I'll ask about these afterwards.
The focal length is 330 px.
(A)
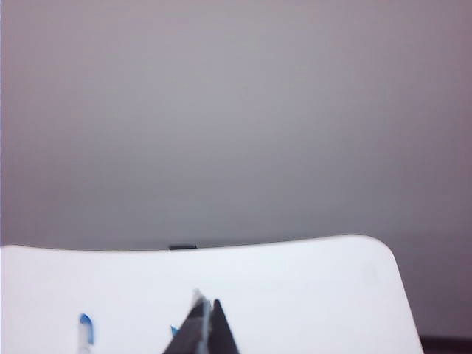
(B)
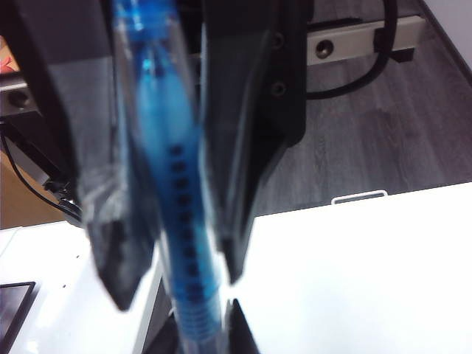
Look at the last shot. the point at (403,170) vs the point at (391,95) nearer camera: The point at (403,170)
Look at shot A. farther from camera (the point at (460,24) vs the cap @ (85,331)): The point at (460,24)
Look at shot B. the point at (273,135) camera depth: 12.1 centimeters
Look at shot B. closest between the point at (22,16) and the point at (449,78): The point at (22,16)
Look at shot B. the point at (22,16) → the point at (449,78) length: 205.1 centimeters
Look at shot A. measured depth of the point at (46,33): 75.8 centimeters
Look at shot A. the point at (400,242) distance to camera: 83.8 centimeters
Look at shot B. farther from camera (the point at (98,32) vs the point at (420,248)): The point at (420,248)
